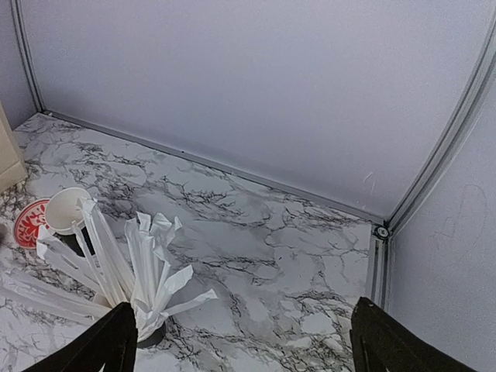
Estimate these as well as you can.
Q1. Determine whether the cup @ (63, 211) is within 200 mm of the end-effector fingertips.
A1. no

